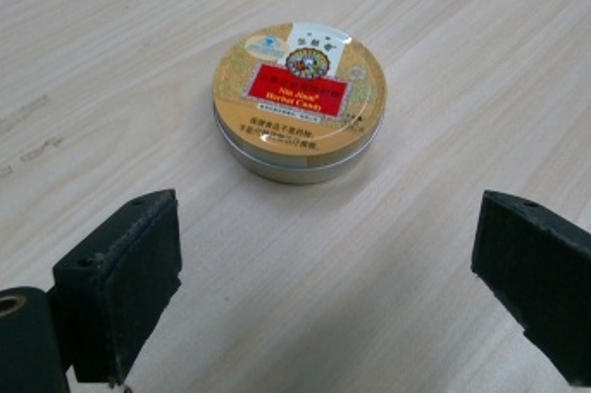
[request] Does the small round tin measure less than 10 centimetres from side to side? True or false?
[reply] true
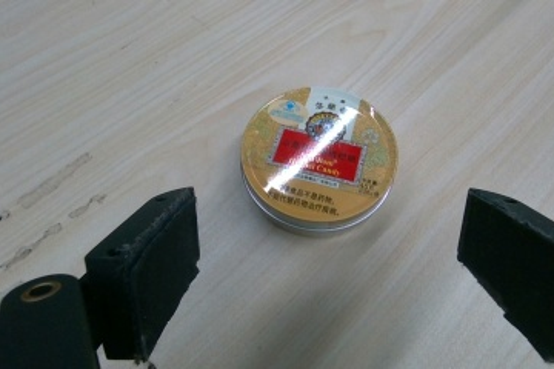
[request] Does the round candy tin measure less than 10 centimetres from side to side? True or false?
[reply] true
